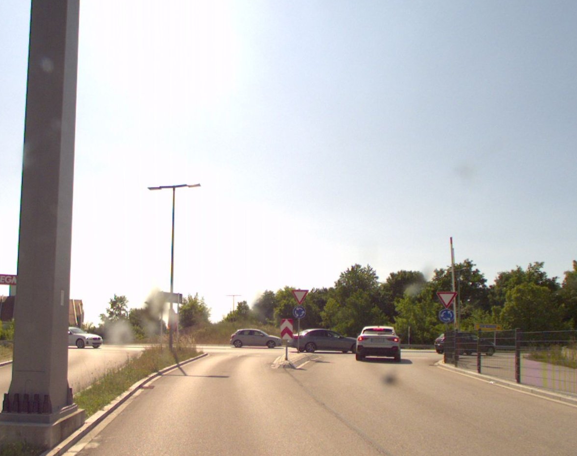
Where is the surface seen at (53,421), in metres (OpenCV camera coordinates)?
(-2.80, 2.24, 4.95)

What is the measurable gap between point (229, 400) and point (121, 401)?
2134 millimetres

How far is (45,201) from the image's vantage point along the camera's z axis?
5764mm

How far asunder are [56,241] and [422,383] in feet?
33.5

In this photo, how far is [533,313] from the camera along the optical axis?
6362 cm

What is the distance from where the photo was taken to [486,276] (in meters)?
82.3

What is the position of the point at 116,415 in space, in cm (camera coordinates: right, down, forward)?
(-282, 298, 706)

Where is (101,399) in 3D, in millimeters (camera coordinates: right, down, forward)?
(-3289, 2924, 7554)

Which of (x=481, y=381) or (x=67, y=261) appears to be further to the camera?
(x=481, y=381)

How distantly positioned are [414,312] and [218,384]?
5783 centimetres

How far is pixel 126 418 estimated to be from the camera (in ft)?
22.3

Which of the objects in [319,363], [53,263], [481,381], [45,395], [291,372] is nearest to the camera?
[45,395]

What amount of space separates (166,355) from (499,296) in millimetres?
68477

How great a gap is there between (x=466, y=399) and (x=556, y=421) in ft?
6.94

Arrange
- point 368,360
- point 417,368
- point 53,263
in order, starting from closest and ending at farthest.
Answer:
point 53,263, point 417,368, point 368,360

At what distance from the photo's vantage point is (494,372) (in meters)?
17.0

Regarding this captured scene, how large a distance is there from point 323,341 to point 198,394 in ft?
65.4

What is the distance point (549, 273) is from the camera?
250 feet

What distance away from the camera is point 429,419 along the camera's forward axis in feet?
25.4

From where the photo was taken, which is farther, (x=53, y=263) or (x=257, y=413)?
(x=257, y=413)

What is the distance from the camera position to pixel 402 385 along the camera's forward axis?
12099mm

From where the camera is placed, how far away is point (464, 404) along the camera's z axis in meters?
9.33
